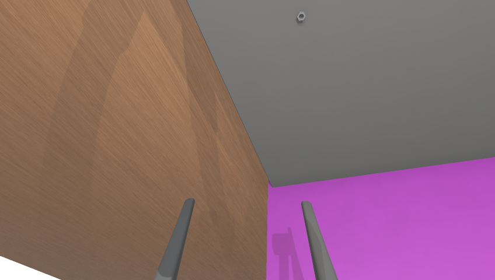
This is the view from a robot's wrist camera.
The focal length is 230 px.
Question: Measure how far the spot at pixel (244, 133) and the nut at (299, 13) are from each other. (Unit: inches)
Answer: 39.2 inches

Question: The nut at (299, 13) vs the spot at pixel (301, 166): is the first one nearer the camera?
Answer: yes

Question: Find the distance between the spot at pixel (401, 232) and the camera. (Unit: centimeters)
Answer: 40.6 centimeters

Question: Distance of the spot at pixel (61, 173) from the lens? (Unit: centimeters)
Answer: 170.0 centimeters

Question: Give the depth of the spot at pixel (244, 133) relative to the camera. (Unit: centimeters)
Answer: 128.2 centimeters

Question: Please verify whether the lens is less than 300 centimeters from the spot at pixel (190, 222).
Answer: yes

